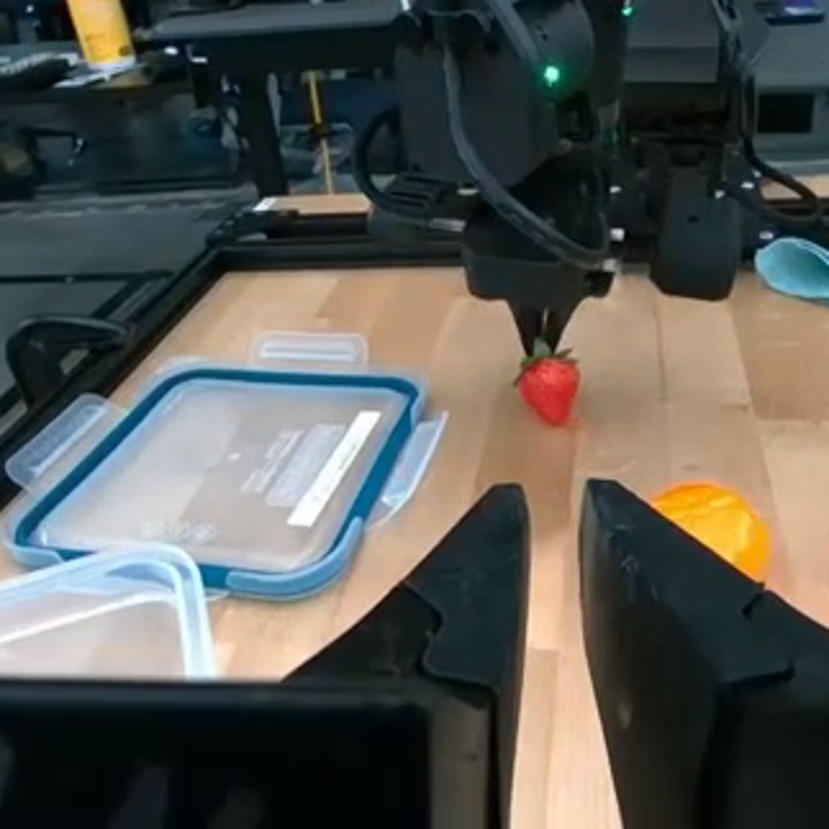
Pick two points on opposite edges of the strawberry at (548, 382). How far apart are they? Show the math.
Physical size: about 3.5 cm
Opposite edges: (536, 412), (560, 353)
Size in the image = sqrt((560 - 536)^2 + (412 - 353)^2) = 64 px
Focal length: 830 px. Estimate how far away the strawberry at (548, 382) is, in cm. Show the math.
Distance from the camera = focal length * physical size / size in the image = 830 * 3.5 / 64 = 45.4 cm
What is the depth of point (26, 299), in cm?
282.8
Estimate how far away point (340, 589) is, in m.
0.354
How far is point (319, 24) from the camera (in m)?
0.916
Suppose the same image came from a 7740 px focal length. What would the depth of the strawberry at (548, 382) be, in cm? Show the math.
Distance from the camera = focal length * physical size / size in the image = 7740 * 3.5 / 64 = 423.3 cm
